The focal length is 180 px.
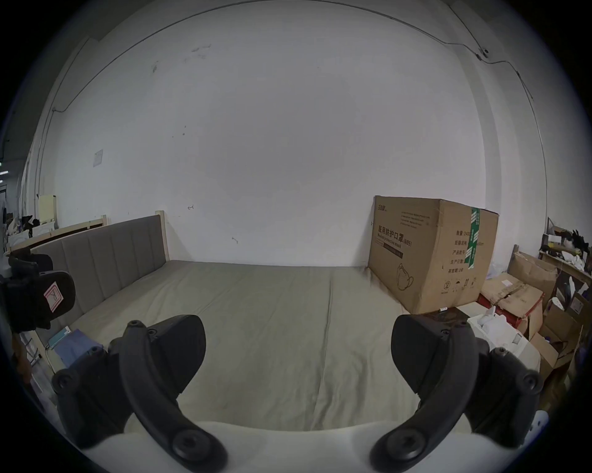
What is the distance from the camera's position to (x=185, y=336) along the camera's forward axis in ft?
0.214

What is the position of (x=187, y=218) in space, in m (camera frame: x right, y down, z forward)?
(-0.763, -0.130, 1.094)

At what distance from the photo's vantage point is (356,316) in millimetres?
629

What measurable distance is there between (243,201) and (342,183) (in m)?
0.631

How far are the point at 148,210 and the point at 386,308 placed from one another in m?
1.706

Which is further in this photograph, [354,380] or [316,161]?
[316,161]

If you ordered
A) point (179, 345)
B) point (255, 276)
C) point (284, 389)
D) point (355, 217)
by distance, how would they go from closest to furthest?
point (179, 345) < point (284, 389) < point (255, 276) < point (355, 217)

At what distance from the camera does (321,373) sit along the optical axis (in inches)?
14.88

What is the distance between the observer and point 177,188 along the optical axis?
1045 mm

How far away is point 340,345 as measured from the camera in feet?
1.576

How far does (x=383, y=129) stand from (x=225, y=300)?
1.363 m

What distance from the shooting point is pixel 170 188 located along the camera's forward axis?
3.419 ft

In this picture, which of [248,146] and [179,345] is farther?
[248,146]

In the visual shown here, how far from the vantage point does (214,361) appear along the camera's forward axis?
15.29 inches

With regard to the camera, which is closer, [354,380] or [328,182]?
[354,380]

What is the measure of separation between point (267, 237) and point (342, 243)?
49.2cm

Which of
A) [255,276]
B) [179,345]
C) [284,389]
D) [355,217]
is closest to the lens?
[179,345]

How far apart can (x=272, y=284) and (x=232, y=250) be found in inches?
16.87

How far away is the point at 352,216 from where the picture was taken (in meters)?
1.099

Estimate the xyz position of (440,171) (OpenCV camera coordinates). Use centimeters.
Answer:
(108.8, -49.3, 97.0)

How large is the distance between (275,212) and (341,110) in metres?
0.803

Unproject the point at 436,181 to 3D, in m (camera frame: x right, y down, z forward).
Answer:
(1.037, -0.410, 0.993)

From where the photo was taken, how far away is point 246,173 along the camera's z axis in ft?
3.399
